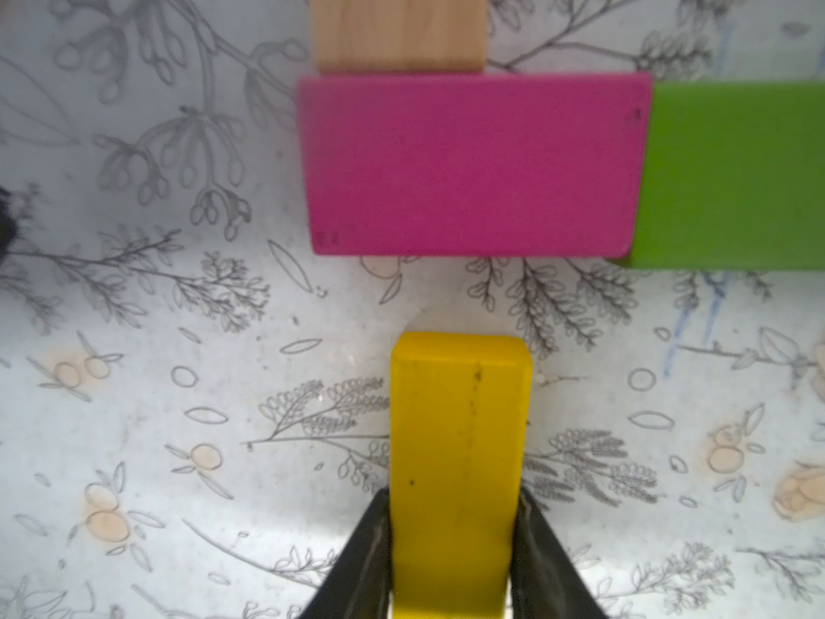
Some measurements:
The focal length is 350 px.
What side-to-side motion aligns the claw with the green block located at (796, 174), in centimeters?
5.9 centimeters right
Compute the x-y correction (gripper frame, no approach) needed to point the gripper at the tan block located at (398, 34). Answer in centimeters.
0.9 centimeters left, 10.0 centimeters up
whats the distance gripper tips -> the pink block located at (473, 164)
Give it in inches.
3.2 inches
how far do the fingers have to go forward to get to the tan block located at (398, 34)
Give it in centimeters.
0.8 centimeters
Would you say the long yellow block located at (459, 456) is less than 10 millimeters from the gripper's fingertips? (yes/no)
no
